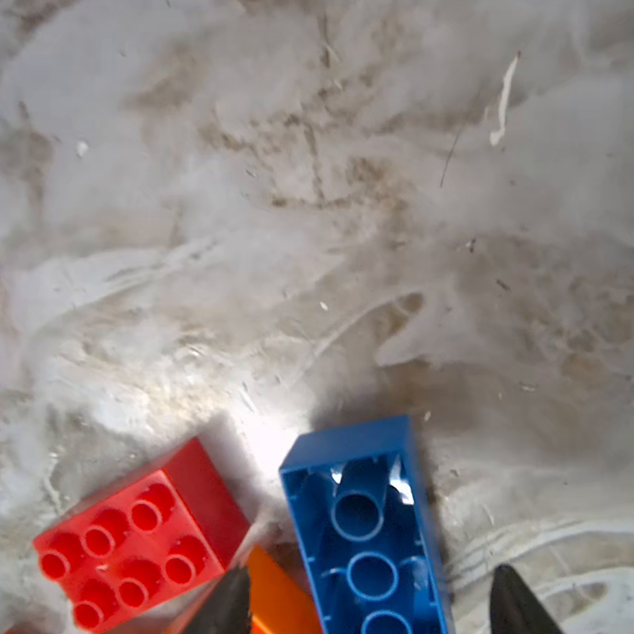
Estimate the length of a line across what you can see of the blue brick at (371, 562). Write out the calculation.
True size ≈ 3.3 cm
Opposite edges: (309, 576), (437, 549)
Size in the image = √((437 - 309)² + (576 - 549)²) = 131 px
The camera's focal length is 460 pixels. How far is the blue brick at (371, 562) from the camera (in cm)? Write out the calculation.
Distance from the camera = focal length × true size / size in the image = 460 × 3.3 / 131 = 11.6 cm
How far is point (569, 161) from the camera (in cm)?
11.2
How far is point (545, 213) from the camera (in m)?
0.114
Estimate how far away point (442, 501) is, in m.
0.133
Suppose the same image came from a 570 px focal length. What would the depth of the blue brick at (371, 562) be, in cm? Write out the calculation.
Distance from the camera = focal length × true size / size in the image = 570 × 3.3 / 131 = 14.4 cm
